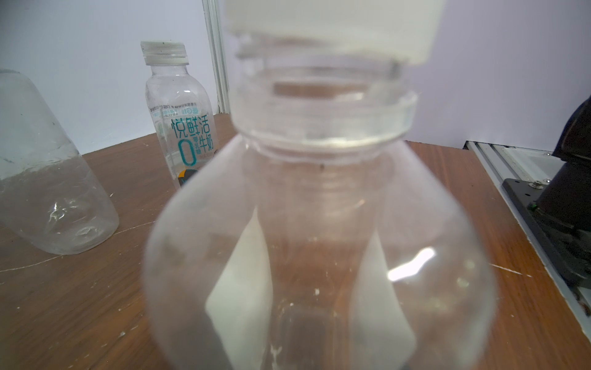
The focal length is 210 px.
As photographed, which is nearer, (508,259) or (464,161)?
(508,259)

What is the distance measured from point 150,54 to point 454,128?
0.571 metres

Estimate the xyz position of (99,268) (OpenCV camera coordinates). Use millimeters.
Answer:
(-183, 58, 193)

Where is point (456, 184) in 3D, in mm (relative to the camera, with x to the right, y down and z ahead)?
(259, -26, 333)

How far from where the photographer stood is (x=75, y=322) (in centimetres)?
15.5

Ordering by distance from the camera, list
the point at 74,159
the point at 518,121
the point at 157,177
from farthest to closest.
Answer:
the point at 518,121, the point at 157,177, the point at 74,159

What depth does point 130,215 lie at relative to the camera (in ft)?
0.832

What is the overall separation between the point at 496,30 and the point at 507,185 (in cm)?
28.0

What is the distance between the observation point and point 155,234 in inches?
8.56

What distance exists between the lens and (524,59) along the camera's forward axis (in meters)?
0.380

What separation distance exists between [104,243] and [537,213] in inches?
19.63

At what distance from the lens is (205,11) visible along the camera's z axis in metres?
0.541

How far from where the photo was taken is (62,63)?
362 mm

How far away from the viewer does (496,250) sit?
0.223m

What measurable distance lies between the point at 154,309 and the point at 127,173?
273 mm

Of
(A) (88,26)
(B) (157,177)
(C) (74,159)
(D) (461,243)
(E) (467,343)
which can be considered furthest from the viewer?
(A) (88,26)

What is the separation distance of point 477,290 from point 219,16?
73.5 centimetres

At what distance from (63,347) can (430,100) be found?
0.639 m

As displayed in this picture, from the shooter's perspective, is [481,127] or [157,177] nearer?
[157,177]

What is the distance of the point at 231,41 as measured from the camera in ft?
1.842

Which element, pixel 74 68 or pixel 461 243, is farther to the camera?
pixel 74 68

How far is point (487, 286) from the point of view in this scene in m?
0.185

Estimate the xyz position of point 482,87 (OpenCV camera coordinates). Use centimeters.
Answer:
(37.9, -21.7, 42.0)
